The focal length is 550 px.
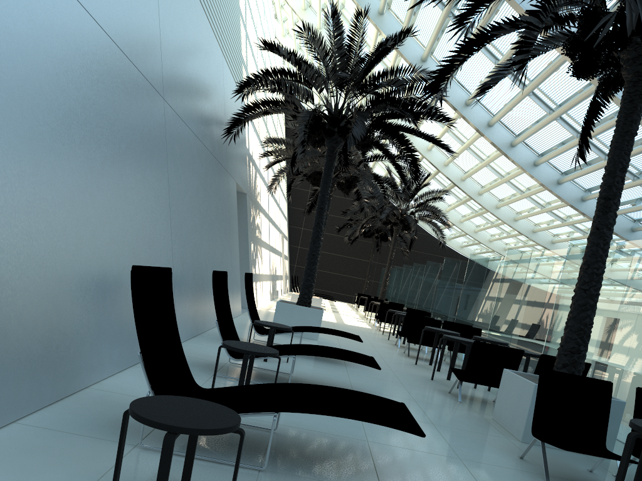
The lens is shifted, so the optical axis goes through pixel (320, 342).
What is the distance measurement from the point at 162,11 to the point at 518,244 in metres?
24.2

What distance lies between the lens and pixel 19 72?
12.2ft

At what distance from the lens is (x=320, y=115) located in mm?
10853

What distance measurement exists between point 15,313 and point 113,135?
8.47 feet

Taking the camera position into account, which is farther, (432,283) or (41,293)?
(432,283)

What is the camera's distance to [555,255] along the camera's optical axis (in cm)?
1004

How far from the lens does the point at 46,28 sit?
13.4ft

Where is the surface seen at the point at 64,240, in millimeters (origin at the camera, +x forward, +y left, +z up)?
(4318, 2023, 806)

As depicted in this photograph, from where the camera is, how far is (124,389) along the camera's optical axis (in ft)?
15.8

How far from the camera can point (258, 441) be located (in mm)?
4135

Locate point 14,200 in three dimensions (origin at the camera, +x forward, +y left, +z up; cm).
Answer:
(361, 203, 94)

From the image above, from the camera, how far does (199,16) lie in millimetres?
9637

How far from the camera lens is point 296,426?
188 inches

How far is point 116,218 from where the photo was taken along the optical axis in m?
5.44

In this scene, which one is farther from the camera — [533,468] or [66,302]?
[533,468]

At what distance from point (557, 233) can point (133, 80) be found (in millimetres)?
21272

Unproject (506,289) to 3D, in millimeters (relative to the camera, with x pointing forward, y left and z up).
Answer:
(11306, -3845, 1099)

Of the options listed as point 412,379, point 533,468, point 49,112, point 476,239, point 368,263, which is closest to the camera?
point 49,112

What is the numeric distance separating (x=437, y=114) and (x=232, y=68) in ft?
17.8

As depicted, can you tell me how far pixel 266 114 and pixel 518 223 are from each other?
15.0 metres

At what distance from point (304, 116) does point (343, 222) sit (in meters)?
25.9

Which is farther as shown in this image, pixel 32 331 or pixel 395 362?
pixel 395 362

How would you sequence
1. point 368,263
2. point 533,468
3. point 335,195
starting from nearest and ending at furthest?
point 533,468
point 368,263
point 335,195
